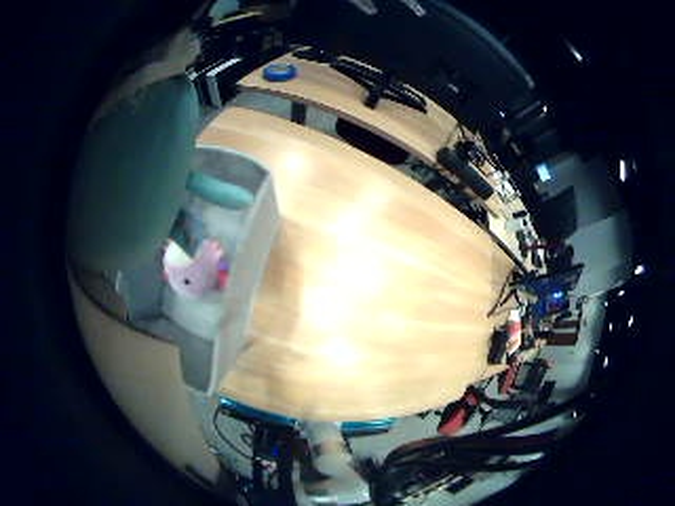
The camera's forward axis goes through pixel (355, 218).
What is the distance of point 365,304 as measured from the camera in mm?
348

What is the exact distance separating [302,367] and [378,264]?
301 millimetres

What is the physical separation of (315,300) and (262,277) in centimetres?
12.2

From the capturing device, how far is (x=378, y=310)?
1.157 ft

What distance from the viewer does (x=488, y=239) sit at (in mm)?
581

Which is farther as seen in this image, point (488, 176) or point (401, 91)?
point (488, 176)

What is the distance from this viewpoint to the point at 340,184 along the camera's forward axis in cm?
40.8

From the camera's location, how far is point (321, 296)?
0.323 m

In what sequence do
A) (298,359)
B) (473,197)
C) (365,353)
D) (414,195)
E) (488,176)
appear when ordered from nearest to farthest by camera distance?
(298,359)
(365,353)
(414,195)
(473,197)
(488,176)

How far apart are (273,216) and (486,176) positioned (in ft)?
2.978

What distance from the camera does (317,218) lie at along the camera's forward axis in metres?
0.365

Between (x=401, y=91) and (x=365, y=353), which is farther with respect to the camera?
(x=401, y=91)

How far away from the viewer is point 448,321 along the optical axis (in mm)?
406

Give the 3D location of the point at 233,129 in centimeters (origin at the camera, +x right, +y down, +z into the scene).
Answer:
(-35.7, -30.9, 35.1)

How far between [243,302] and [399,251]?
14.53 inches

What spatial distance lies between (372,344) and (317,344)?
0.430ft

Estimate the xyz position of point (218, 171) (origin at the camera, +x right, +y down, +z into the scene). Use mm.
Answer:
(-235, -106, 216)

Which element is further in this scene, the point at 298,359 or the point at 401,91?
the point at 401,91

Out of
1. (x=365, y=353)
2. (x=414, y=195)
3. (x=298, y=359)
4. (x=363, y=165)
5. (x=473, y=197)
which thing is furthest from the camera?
(x=473, y=197)

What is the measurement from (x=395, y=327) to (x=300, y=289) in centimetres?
25.4

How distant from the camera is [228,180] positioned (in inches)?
9.27

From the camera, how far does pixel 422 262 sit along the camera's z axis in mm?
427

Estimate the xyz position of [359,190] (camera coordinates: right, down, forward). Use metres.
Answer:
(0.025, -0.110, 0.421)
